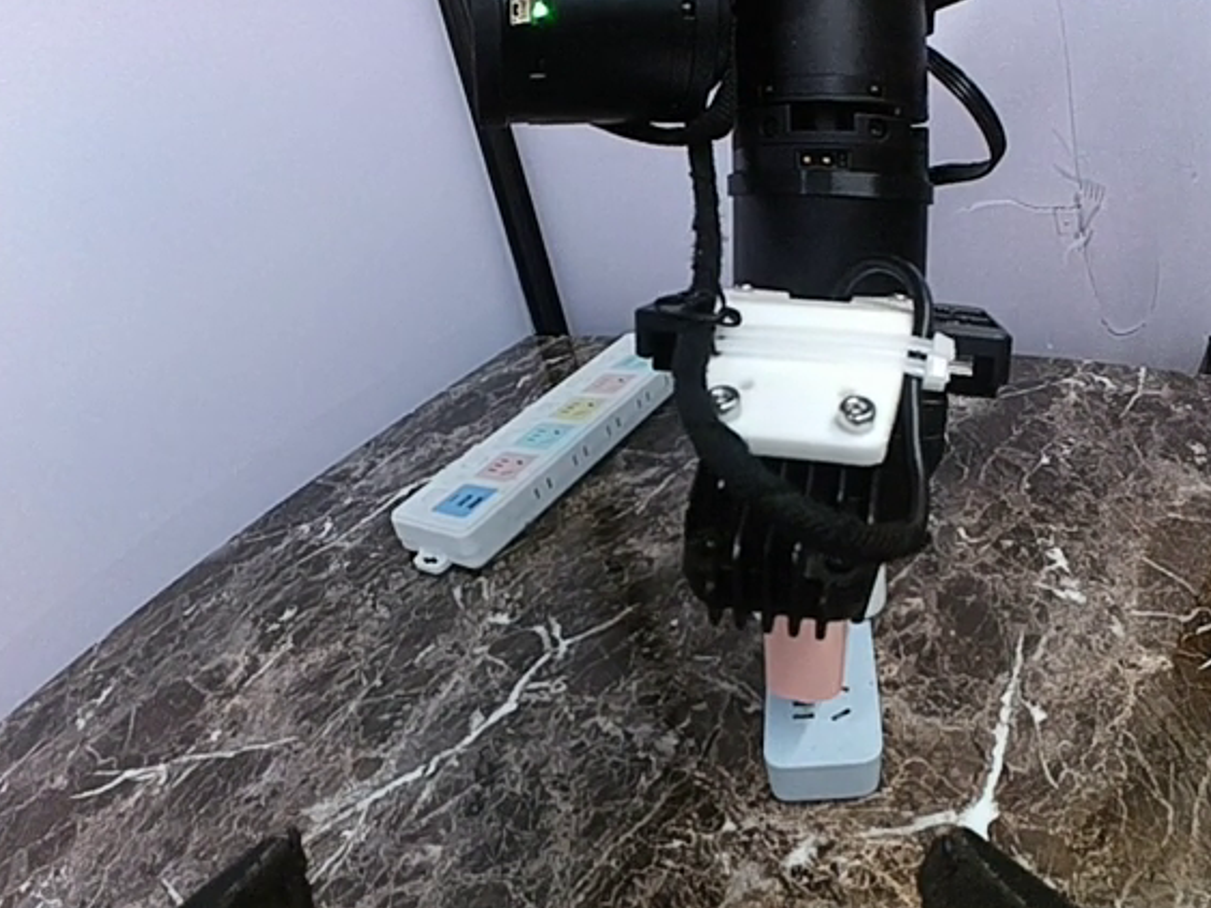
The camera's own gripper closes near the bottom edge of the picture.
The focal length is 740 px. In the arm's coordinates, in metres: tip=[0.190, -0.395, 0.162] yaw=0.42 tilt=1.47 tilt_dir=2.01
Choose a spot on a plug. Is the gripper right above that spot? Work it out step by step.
Plug: pixel (805, 665)
Going straight down, the gripper lands: below the image
Offset right in the image ≈ 0.042 m
Offset up in the image ≈ 0.117 m
Image right, in the arm's axes = (cos(yaw), sin(yaw)) = (cos(0.42), sin(0.42)) = (0.913, 0.408)
Image up, in the arm's axes = (-sin(yaw), cos(yaw)) = (-0.408, 0.913)
Move = offset right × image right + offset up × image up = 0.042 × (0.913, 0.408) + 0.117 × (-0.408, 0.913) = (-0.009, 0.124) m
Goal = tip + move = (0.190, -0.395) + (-0.009, 0.124) = (0.181, -0.271) m
Length of the move = √((-0.009)² + 0.124²) = 0.124 m
Lined up (within 0.02 m)? 0.124 ≥ 0.02, so no
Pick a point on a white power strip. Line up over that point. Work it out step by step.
White power strip: pixel (538, 440)
Going straight down, the gripper lands: below the image
Offset right in the image ≈ -0.082 m
Offset up in the image ≈ 0.415 m
Image right, in the arm's axes = (cos(yaw), sin(yaw)) = (cos(0.42), sin(0.42)) = (0.913, 0.408)
Image up, in the arm's axes = (-sin(yaw), cos(yaw)) = (-0.408, 0.913)
Move = offset right × image right + offset up × image up = -0.082 × (0.913, 0.408) + 0.415 × (-0.408, 0.913) = (-0.244, 0.345) m
Goal = tip + move = (0.190, -0.395) + (-0.244, 0.345) = (-0.054, -0.050) m
Length of the move = √((-0.244)² + 0.345²) = 0.423 m
Lined up before moving (within 0.02 m)? 0.423 ≥ 0.02, so no
